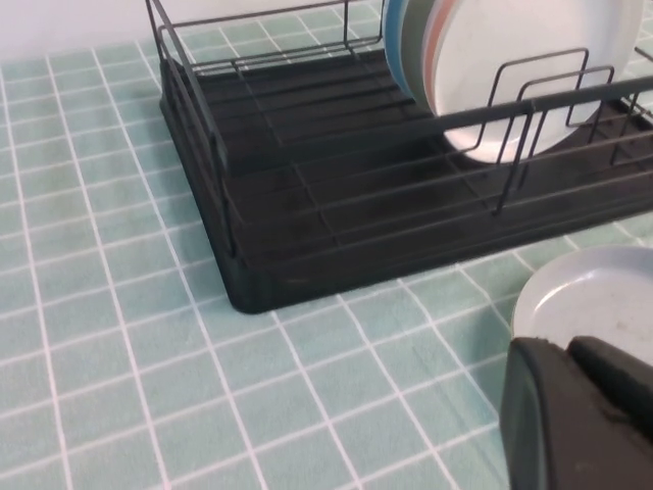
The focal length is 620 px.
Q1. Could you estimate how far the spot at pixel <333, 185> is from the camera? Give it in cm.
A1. About 52.1 cm.

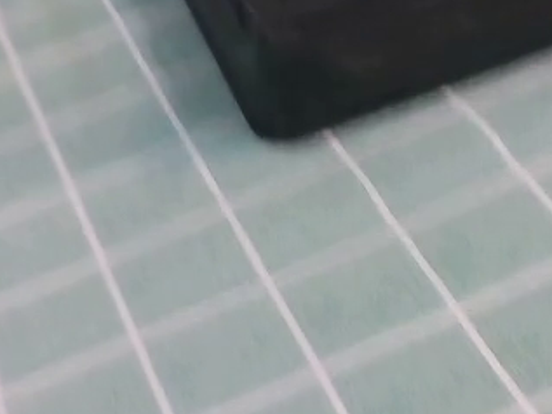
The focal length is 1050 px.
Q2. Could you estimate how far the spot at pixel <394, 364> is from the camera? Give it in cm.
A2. About 32.7 cm.

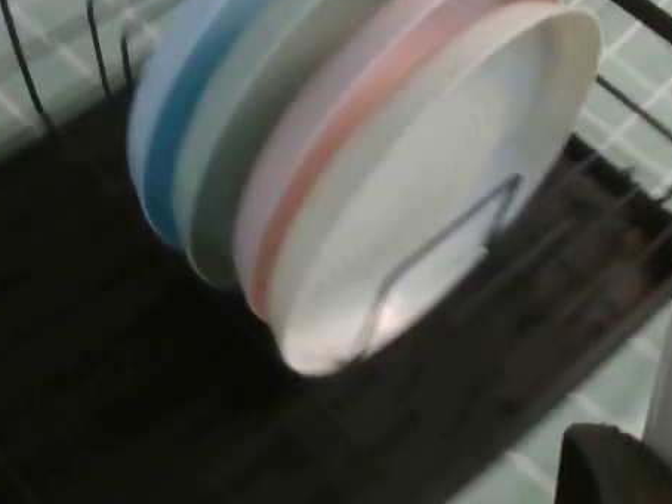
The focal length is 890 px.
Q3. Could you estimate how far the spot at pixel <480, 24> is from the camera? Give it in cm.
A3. About 31.1 cm.

